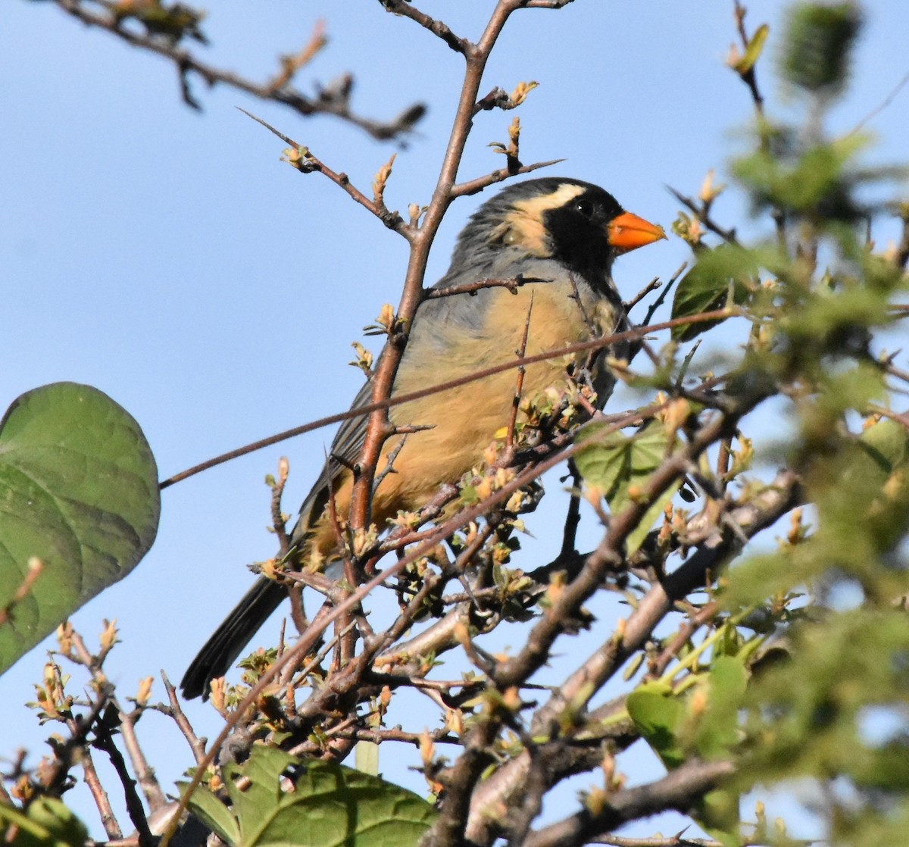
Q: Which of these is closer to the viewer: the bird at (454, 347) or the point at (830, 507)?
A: the point at (830, 507)
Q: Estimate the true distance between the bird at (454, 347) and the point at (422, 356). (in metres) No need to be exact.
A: approx. 0.01 metres
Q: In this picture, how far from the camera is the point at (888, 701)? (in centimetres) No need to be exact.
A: approx. 23 centimetres
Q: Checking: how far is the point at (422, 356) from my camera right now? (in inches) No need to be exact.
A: approx. 20 inches
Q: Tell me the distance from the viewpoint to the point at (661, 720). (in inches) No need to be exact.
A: approx. 11 inches
